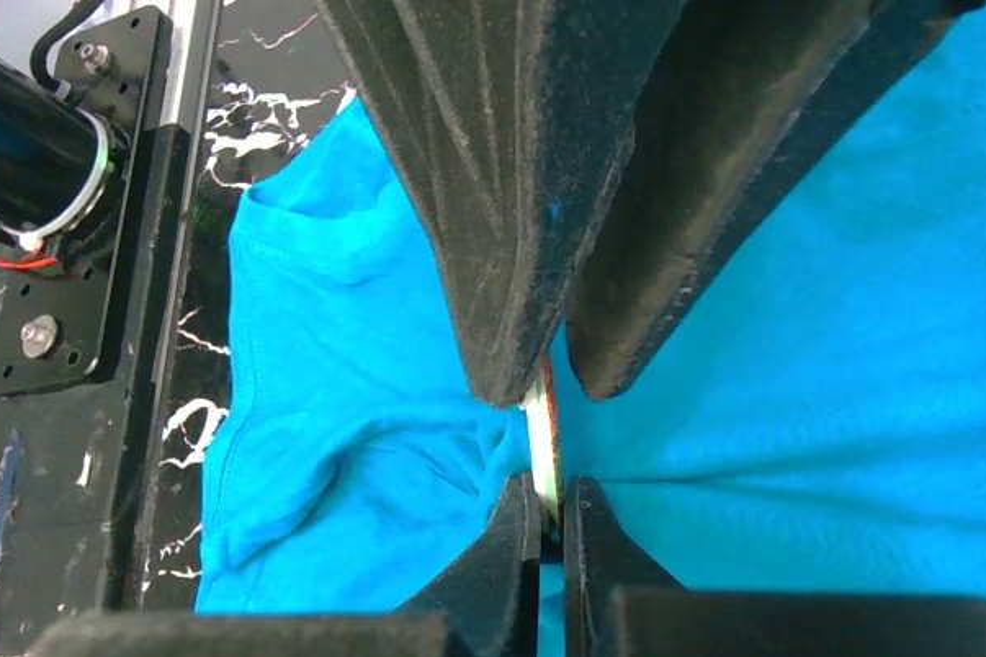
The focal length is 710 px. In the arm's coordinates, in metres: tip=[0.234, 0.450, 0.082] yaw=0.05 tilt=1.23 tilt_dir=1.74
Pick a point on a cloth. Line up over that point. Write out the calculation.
Cloth: at (939, 409)
Going straight down, the gripper lands at: (605, 525)
Gap right in the picture ~ 0.090 m
Gap up in the picture ~ 0.024 m
Picture right, in the arm's axes = (cos(yaw), sin(yaw)) = (cos(0.05), sin(0.05)) = (0.999, 0.050)
Picture up, in the arm's axes = (-sin(yaw), cos(yaw)) = (-0.050, 0.999)
Move = gap right * picture right + gap up * picture up = 0.090 * (0.999, 0.050) + 0.024 * (-0.050, 0.999) = (0.089, 0.028) m
New position = tip + move = (0.234, 0.450) + (0.089, 0.028) = (0.323, 0.478) m
Distance to move = sqrt(0.089**2 + 0.028**2) = 0.093 m
Lined up to begin with (within 0.02 m)? 0.093 >= 0.02, so no
